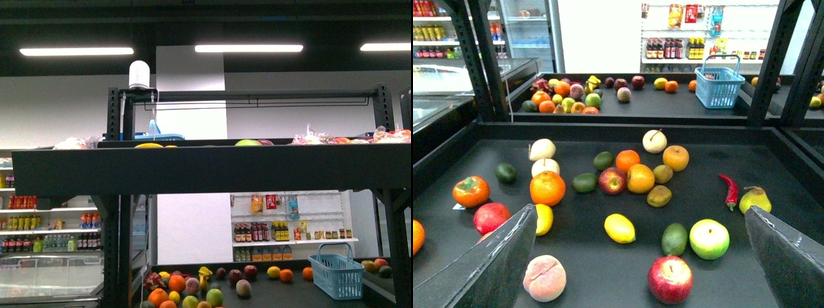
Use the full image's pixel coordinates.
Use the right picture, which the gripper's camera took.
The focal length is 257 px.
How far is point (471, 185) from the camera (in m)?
0.687
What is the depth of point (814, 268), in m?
0.069
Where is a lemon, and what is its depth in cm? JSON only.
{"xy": [620, 229], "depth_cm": 60.2}
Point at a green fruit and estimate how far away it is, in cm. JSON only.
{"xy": [674, 239], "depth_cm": 57.1}
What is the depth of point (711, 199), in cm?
74.4
